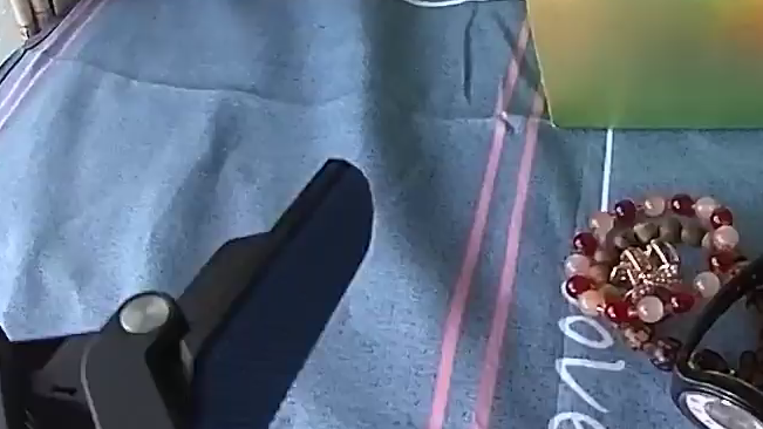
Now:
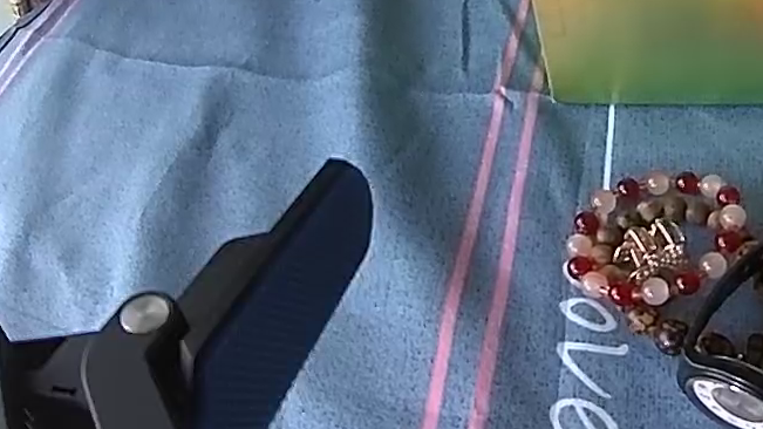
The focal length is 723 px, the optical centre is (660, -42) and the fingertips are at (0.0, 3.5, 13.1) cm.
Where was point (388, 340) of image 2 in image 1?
[392, 357]
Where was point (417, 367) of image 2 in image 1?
[420, 383]
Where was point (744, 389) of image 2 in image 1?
[735, 404]
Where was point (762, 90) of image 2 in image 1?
[756, 115]
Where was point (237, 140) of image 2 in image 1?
[243, 163]
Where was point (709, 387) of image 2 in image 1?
[701, 401]
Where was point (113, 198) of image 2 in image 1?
[122, 219]
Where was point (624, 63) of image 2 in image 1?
[622, 90]
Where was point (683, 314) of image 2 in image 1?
[677, 332]
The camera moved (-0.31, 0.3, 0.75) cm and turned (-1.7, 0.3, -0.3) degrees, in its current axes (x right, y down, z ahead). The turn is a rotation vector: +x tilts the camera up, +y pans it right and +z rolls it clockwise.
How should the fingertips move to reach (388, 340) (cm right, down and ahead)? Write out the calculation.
Match in image 1: (392, 357)
Lens distortion: too large to triangulate
Depth ≈ 18.7 cm
Right of the camera ≈ -8.3 cm
Down from the camera ≈ 11.7 cm
Offset = (right, down, depth) - fingertips = (-8.3, 11.7, 18.7) - (0.0, 3.5, 13.1) = (-8.3, 8.2, 5.6) cm
Between the fingers? no
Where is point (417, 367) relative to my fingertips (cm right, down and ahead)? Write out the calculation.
Match in image 1: (420, 383)
Lens distortion: too large to triangulate
Depth ≈ 18.0 cm
Right of the camera ≈ -7.2 cm
Down from the camera ≈ 12.1 cm
Offset = (right, down, depth) - fingertips = (-7.2, 12.1, 18.0) - (0.0, 3.5, 13.1) = (-7.2, 8.6, 4.9) cm
Between the fingers? no
